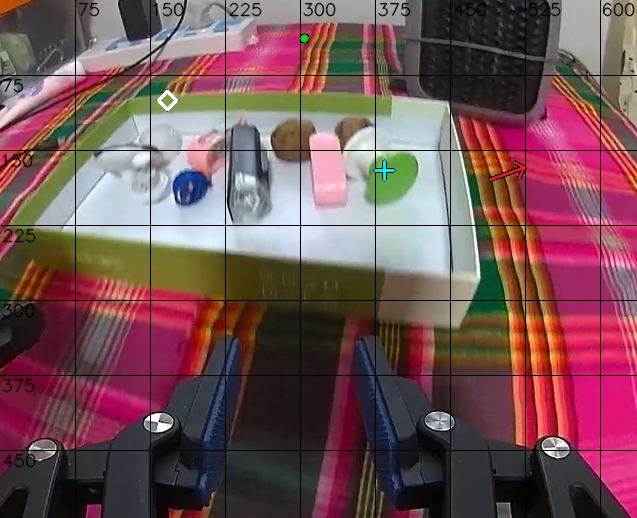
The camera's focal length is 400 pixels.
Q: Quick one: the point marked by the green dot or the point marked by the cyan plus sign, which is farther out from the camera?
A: The point marked by the green dot.
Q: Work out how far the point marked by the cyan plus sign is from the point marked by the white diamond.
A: 17.3 cm.
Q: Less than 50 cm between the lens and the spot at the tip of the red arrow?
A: Yes.
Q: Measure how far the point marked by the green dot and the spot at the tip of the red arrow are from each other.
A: 32.7 cm.
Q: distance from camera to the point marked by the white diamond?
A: 26.2 cm.
